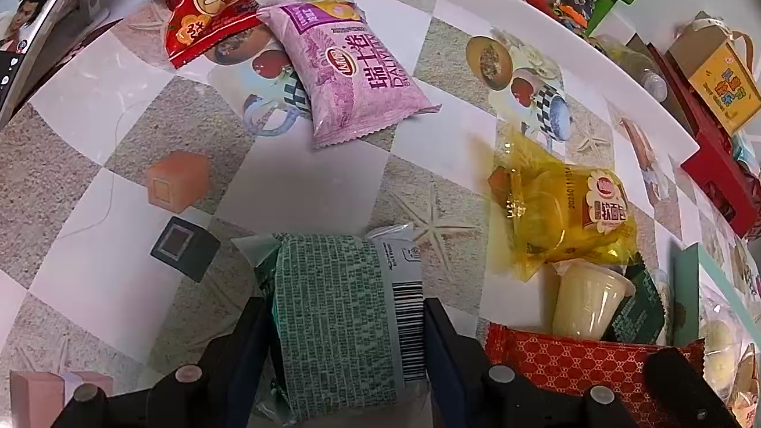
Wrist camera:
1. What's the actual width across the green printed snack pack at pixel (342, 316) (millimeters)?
It's about 48 mm across.
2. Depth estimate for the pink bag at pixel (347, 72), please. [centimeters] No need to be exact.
The depth is 15 cm.
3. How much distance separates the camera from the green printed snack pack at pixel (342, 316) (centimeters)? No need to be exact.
It's 11 cm away.
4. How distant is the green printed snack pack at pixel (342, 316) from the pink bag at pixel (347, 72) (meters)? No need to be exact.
Roughly 0.10 m.
